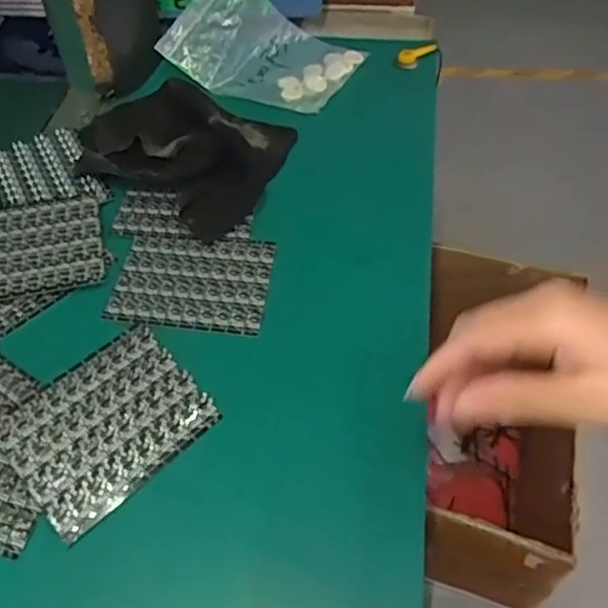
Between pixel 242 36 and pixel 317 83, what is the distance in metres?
0.097

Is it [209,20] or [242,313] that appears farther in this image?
[209,20]

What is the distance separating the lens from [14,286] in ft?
1.486

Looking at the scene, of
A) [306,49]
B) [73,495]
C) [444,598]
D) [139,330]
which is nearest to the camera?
[73,495]

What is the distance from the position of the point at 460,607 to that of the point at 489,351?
1.097ft

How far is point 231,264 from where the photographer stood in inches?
18.71

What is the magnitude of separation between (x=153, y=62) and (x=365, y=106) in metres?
0.219

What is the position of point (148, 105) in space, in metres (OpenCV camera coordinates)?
(-0.142, -0.181, 0.574)

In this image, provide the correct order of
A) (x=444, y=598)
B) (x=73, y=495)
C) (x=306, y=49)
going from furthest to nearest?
(x=306, y=49) > (x=444, y=598) > (x=73, y=495)

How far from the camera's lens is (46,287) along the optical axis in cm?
45.6

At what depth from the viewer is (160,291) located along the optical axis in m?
0.461

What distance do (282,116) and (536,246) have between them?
136.1 cm

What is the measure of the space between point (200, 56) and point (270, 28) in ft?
0.276

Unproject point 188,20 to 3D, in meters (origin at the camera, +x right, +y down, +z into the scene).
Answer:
(-0.113, -0.278, 0.612)

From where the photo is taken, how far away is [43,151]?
0.551 metres

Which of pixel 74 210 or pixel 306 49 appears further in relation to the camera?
pixel 306 49

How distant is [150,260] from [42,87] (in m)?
0.281

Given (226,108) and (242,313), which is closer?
(242,313)

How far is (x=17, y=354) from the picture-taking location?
1.410 ft

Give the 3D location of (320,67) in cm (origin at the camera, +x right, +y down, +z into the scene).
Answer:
(1.6, -23.1, 62.6)

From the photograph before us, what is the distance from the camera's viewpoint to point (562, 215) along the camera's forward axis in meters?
1.741

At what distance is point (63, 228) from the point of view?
48.1cm

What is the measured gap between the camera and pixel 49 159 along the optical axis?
21.45 inches
